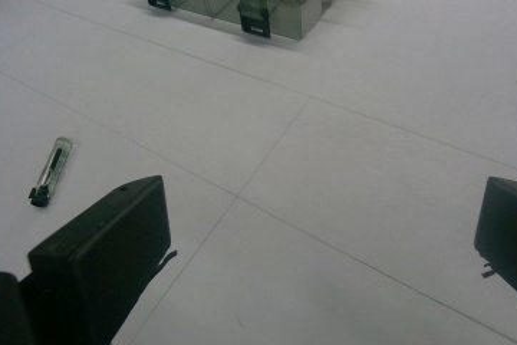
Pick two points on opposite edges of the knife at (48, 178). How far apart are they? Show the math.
Actual size ≈ 5.2 cm
Edge pixels: (36, 204), (68, 138)
Size in the image = √((68 - 36)² + (204 - 138)²) = 73 px
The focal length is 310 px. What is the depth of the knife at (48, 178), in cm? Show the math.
Distance = focal length × actual size / size in the image = 310 × 5.2 / 73 = 22.1 cm
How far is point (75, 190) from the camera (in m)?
0.209
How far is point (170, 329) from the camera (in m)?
0.157
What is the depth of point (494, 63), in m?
0.228
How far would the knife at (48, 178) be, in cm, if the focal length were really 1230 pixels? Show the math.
Distance = focal length × actual size / size in the image = 1230 × 5.2 / 73 = 87.6 cm
